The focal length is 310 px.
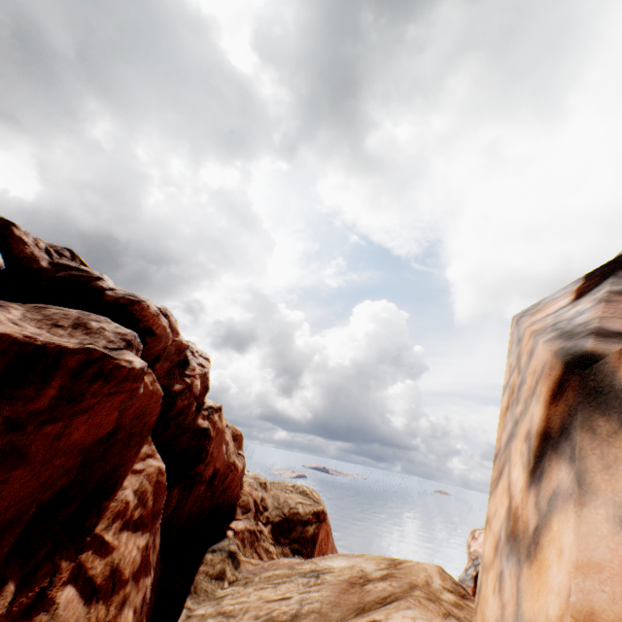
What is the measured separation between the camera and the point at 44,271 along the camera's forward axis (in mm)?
10570

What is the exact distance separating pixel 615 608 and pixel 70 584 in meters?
9.52

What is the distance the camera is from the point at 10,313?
7320mm

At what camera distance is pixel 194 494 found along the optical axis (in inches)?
616

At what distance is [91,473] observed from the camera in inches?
353

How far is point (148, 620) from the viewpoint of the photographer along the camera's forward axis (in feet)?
32.3

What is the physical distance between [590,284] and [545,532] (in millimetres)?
4613

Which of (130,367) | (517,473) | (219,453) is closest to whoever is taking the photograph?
(517,473)

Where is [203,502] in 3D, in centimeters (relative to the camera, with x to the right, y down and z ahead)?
(-597, 1067, 1728)

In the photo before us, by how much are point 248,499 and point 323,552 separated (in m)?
6.77

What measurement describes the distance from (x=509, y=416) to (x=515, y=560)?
2.30 meters

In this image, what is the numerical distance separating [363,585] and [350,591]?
0.49 meters

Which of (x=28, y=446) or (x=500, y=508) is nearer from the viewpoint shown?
(x=500, y=508)

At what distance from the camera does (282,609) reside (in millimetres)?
9922

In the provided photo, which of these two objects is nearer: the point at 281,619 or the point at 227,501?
the point at 281,619

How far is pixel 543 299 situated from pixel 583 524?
6.10m

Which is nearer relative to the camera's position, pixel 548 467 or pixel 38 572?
pixel 548 467

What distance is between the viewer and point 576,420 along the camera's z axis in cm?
240

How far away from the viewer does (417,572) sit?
34.1 feet

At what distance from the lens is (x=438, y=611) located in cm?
838

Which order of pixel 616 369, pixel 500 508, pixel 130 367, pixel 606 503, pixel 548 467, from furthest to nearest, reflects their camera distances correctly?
pixel 130 367, pixel 500 508, pixel 548 467, pixel 616 369, pixel 606 503

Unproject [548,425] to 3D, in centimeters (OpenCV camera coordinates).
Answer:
(228, 110, 298)

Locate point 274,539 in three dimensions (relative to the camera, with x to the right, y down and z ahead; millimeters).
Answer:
(-2366, 14857, 20188)
